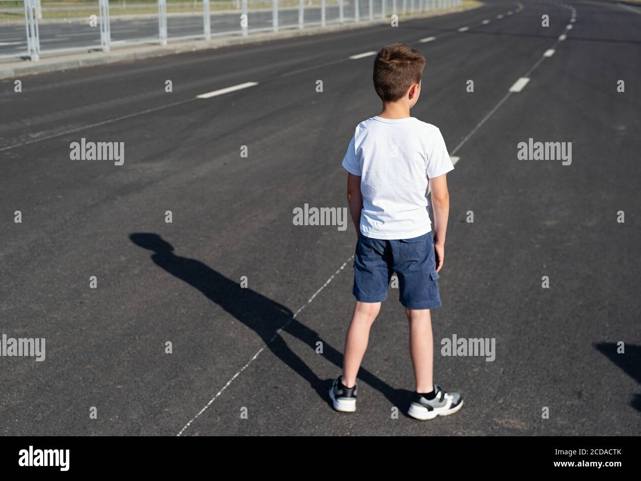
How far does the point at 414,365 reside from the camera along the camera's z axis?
12.8 ft

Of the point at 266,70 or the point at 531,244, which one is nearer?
the point at 531,244

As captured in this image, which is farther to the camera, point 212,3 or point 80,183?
point 212,3

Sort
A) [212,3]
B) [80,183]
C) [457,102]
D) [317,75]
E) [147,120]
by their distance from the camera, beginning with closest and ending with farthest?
[80,183], [147,120], [457,102], [317,75], [212,3]

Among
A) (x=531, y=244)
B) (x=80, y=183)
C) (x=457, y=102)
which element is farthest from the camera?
(x=457, y=102)

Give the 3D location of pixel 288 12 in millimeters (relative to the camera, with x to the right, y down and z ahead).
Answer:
(-1213, -8650, 28671)

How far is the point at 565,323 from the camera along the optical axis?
490 cm

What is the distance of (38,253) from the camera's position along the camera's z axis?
5.92 m

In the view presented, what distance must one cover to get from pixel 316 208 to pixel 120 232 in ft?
6.11

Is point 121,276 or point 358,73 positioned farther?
point 358,73

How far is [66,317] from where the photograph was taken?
4.85m

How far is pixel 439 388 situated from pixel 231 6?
23.5 metres

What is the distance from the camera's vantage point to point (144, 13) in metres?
20.9

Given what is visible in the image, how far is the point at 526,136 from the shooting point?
423 inches

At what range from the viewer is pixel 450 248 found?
249 inches

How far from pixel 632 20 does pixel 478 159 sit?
38.4 metres

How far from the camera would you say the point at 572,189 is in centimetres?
814

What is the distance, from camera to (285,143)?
394 inches

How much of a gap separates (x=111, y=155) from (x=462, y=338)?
5751 millimetres

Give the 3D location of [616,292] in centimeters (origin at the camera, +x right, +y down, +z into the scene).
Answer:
(213, 37, 542)

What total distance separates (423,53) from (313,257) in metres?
16.6

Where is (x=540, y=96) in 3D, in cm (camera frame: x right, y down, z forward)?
(418, -273, 1435)

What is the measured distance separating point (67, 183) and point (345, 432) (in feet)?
17.0
